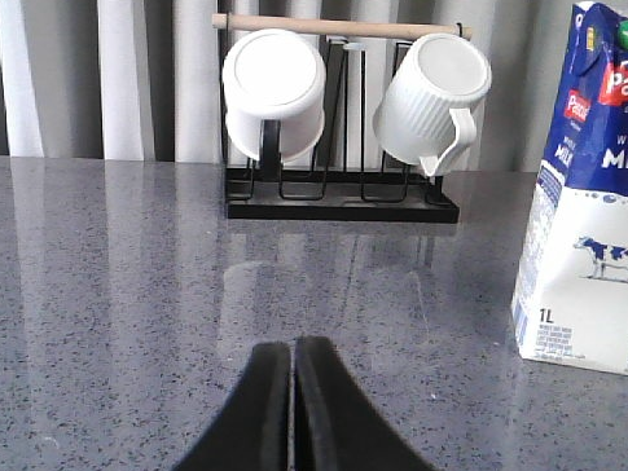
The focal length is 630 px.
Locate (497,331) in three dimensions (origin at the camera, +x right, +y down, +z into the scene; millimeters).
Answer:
(118, 62, 412)

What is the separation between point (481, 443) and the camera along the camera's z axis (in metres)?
0.311

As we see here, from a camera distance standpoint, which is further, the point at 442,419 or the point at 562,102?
the point at 562,102

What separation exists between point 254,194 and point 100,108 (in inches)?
10.49

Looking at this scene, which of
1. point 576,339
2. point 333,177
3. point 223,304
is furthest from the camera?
point 333,177

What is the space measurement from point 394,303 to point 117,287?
192 mm

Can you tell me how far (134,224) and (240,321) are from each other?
7.65 inches

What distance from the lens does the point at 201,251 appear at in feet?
1.665

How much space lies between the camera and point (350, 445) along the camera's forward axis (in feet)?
0.254

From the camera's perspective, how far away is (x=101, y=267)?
0.468 metres

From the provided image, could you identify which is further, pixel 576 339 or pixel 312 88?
pixel 312 88

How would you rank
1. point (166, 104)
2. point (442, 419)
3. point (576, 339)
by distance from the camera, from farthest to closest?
point (166, 104), point (576, 339), point (442, 419)

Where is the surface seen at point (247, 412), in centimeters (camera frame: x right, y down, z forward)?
(-0.9, 2.4, 8.6)

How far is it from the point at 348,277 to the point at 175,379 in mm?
174

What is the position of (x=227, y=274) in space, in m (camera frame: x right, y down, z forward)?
(-0.064, 0.029, 0.470)

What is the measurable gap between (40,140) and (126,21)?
169 millimetres

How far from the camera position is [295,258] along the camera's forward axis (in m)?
0.505

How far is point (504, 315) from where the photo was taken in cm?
43.6

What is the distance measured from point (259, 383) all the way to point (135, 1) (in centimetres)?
67.8

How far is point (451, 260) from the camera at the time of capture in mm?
522

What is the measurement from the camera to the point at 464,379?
360 mm

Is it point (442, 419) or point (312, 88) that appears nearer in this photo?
point (442, 419)

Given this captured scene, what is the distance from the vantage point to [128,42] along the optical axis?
0.701 meters
